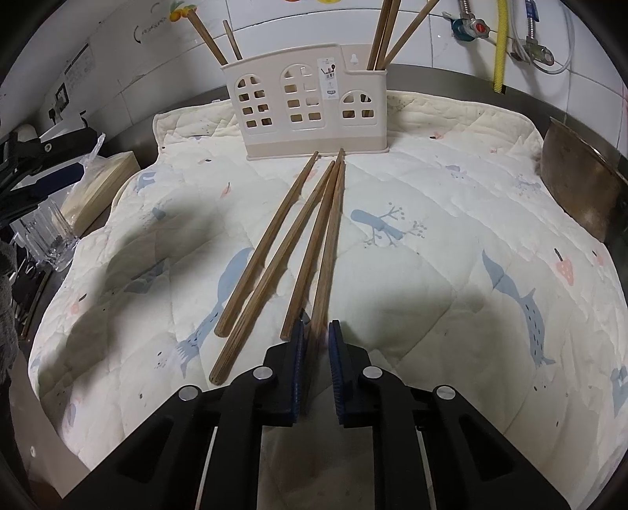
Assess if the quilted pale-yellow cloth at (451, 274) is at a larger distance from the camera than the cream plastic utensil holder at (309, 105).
nope
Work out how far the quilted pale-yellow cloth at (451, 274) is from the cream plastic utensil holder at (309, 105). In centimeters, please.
I get 23.1 cm.
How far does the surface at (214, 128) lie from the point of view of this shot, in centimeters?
36.2 cm.
